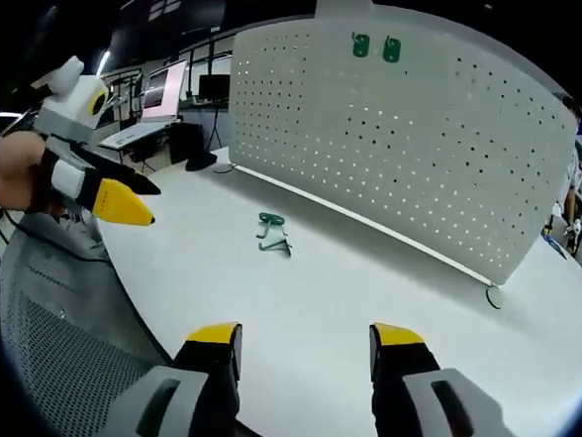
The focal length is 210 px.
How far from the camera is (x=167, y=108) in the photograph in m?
0.603

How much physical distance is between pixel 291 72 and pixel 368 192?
10.68 inches

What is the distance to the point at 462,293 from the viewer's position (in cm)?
24.0

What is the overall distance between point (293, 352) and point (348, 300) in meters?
0.097

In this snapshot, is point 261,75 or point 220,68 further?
point 220,68

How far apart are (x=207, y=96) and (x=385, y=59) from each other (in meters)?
2.817

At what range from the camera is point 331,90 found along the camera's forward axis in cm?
30.6

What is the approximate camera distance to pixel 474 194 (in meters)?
0.229

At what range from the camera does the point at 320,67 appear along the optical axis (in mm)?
294

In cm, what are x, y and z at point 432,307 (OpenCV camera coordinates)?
(19.7, 12.4, 22.5)

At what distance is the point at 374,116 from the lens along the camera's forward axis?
0.933 ft

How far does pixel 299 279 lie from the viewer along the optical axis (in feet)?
0.860

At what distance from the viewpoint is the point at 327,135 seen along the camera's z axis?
1.152 feet

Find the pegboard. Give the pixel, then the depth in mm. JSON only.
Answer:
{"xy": [409, 142], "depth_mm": 269}

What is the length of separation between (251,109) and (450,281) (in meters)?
0.526

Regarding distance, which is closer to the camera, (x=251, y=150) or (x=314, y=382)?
(x=314, y=382)

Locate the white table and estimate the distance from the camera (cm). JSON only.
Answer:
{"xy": [390, 281], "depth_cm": 26.6}

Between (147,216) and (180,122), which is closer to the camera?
(147,216)

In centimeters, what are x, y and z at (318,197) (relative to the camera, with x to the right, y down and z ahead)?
(5.6, -4.3, 42.5)
